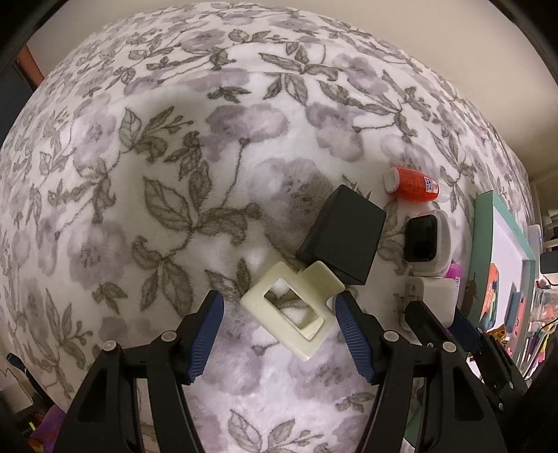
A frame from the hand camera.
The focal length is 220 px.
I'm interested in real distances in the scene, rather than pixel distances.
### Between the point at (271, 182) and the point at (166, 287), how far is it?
103 mm

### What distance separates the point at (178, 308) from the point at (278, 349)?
72 mm

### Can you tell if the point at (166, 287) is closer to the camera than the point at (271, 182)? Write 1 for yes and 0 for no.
1

